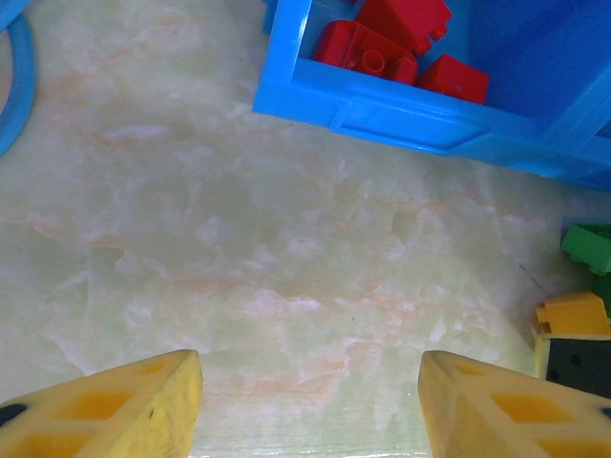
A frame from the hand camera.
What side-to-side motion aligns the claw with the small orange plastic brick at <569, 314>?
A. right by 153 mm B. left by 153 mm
A

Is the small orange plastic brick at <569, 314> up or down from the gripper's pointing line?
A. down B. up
A

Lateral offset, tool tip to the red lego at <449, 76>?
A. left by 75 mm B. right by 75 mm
B

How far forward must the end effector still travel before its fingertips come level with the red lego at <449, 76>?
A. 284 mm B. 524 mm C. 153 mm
C

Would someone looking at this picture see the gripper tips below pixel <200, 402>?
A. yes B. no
B

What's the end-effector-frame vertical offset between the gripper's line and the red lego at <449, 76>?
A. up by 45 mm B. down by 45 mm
A

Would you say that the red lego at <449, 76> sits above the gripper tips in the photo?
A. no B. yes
B

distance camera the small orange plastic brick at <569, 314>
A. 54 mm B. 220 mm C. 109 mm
B

